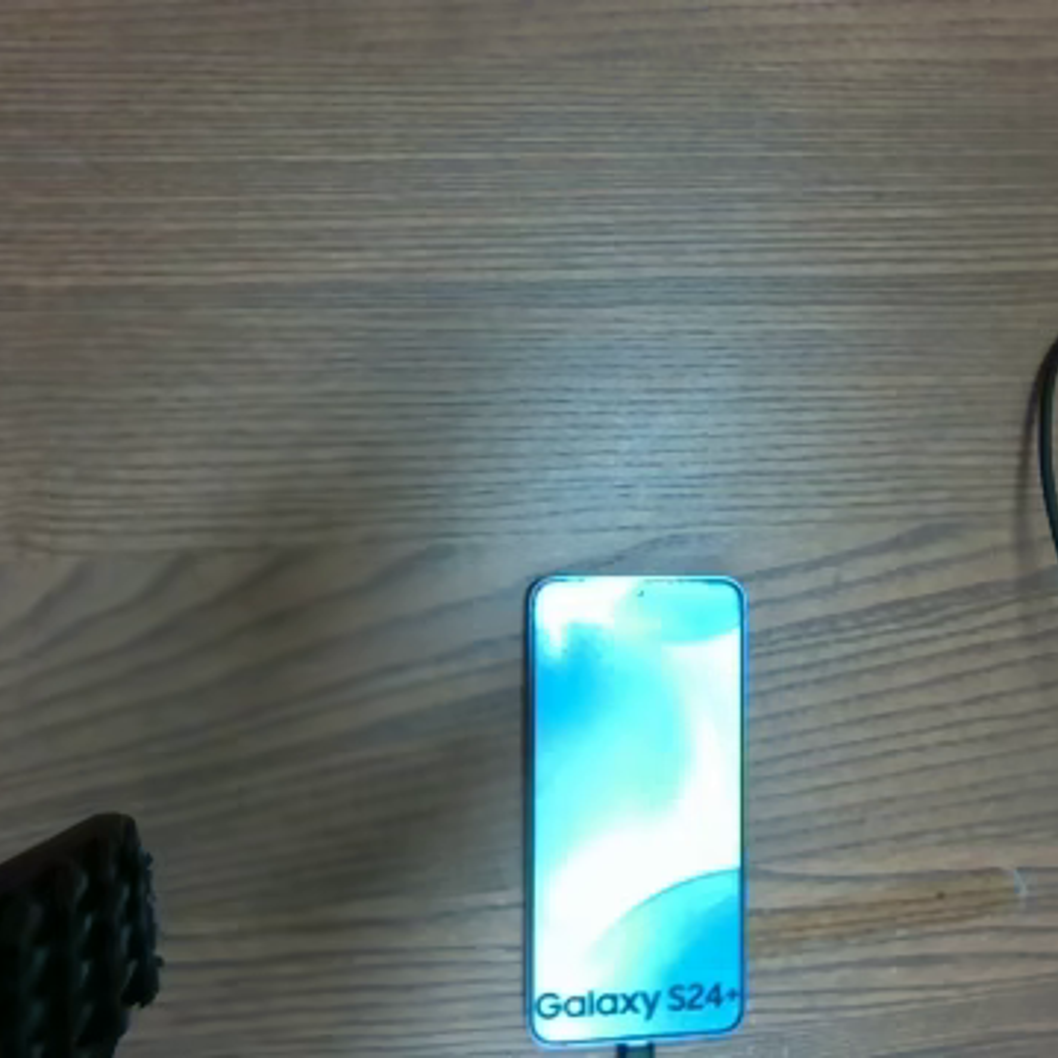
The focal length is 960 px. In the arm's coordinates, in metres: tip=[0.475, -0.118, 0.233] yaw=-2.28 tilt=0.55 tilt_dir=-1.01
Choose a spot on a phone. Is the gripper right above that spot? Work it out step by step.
Phone: at (636, 636)
Spot straight below the gripper: (491, 671)
Error right in the picture ≈ 0.048 m
Error up in the picture ≈ 0.013 m
Picture right, in the arm's axes = (cos(yaw), sin(yaw)) = (cos(-2.28), sin(-2.28)) = (-0.651, -0.759)
Picture up, in the arm's axes = (-sin(yaw), cos(yaw)) = (0.759, -0.651)
Move = error right × picture right + error up × picture up = 0.048 × (-0.651, -0.759) + 0.013 × (0.759, -0.651) = (-0.021, -0.045) m
Target = tip + move = (0.475, -0.118) + (-0.021, -0.045) = (0.454, -0.163) m
Distance to move = √((-0.021)² + (-0.045)²) = 0.050 m
Lined up (within 0.02 m)? 0.050 ≥ 0.02, so no
